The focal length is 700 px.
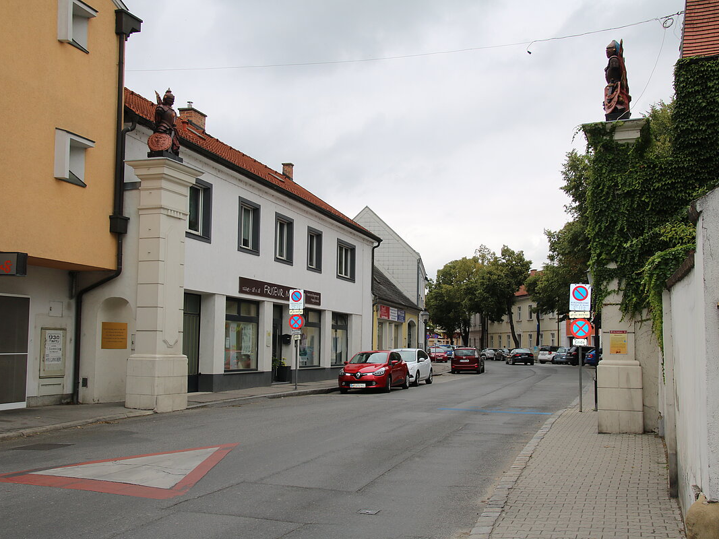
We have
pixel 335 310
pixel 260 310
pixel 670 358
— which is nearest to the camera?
pixel 670 358

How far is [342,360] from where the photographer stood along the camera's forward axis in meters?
31.6

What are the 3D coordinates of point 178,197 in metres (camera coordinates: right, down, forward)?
(-4.36, -1.73, 17.08)

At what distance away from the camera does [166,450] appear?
1038cm

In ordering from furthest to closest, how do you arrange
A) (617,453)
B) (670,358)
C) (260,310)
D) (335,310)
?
(335,310)
(260,310)
(617,453)
(670,358)

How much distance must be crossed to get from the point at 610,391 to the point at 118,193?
11.6 metres

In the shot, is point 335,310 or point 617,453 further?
point 335,310

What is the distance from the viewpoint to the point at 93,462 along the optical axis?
30.5 feet

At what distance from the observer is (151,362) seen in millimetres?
15865

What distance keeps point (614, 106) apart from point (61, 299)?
12792mm

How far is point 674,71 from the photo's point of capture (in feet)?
43.4

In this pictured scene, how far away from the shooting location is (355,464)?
956 centimetres

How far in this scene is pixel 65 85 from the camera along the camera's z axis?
14929 millimetres

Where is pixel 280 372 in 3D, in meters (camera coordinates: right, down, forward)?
(-2.87, 3.74, 25.66)

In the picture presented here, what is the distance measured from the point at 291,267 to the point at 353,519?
19.6 meters

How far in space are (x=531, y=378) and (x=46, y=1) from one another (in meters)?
26.7

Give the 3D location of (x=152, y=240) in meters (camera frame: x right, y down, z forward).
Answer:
(-4.81, -0.67, 16.44)

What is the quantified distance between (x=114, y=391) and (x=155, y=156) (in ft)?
18.9

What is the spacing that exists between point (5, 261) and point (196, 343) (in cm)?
840

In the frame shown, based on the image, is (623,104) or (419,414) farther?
(419,414)

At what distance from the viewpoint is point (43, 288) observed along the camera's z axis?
15.9 meters

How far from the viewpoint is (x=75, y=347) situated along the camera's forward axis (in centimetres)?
1679

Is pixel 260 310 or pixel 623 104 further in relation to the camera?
pixel 260 310
